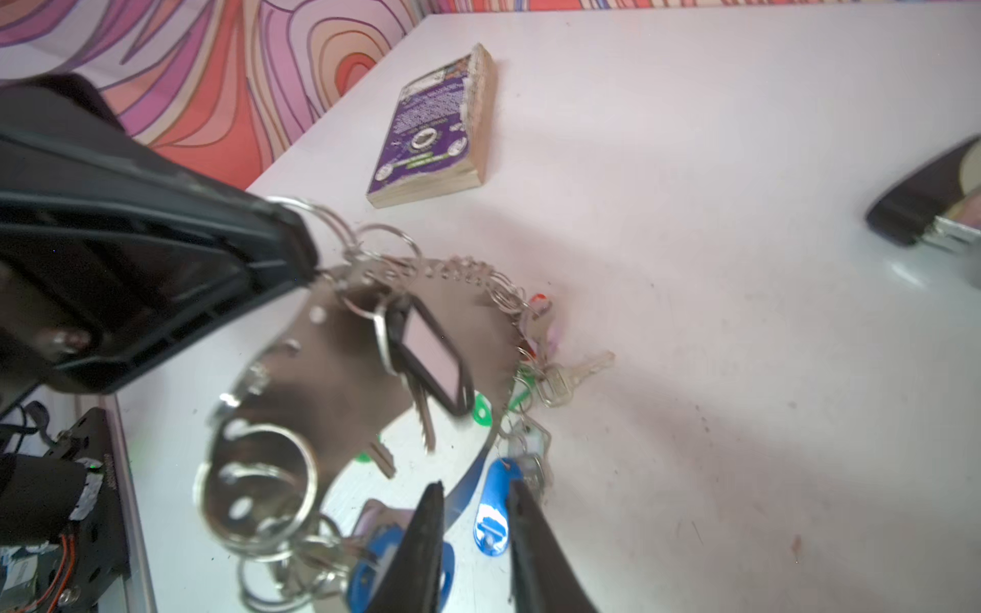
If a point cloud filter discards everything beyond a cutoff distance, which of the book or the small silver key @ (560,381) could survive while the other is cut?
the small silver key

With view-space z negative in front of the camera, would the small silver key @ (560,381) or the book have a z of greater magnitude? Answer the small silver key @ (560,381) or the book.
the book

